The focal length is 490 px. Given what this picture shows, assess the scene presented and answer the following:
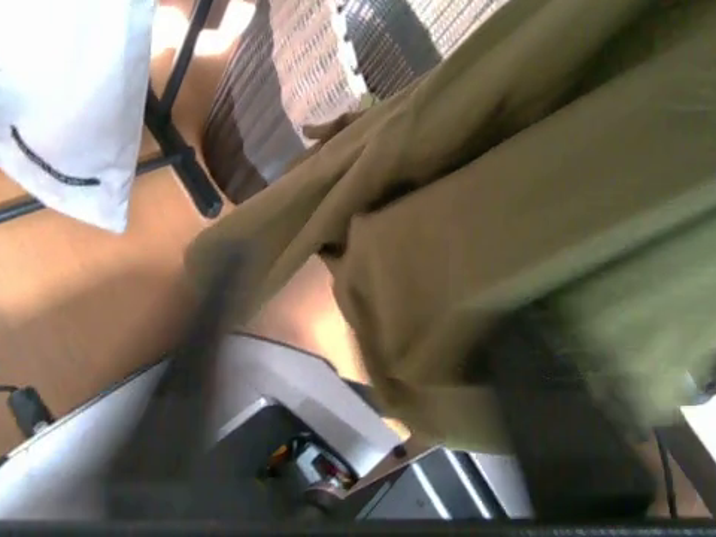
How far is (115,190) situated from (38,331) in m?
0.273

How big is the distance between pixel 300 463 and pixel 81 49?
499 mm

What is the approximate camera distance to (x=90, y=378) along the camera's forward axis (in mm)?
647

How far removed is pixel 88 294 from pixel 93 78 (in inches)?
14.88

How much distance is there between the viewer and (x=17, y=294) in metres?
0.625

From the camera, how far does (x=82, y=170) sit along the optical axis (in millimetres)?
492

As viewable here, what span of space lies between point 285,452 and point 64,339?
35.9cm

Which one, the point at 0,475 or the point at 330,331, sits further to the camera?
the point at 330,331

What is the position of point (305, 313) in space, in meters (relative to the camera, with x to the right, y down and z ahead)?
(-0.103, 0.085, 0.912)

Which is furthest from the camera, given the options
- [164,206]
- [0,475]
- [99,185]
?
[164,206]

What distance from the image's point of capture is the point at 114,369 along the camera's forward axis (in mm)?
668

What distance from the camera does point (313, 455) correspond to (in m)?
0.590

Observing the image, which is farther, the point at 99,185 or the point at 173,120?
the point at 173,120

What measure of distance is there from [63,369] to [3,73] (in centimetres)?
39.2

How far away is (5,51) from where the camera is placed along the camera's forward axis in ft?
1.322

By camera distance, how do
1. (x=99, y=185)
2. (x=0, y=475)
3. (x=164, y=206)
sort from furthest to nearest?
(x=164, y=206), (x=99, y=185), (x=0, y=475)

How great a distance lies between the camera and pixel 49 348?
630 mm

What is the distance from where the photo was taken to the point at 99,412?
0.418 metres

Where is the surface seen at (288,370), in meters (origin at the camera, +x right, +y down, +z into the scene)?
(-0.082, 0.118, 0.555)

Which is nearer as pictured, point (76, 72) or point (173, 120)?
point (76, 72)

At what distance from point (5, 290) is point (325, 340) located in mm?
529

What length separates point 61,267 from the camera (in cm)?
67.0

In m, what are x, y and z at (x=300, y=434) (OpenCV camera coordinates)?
(-0.067, 0.190, 0.550)
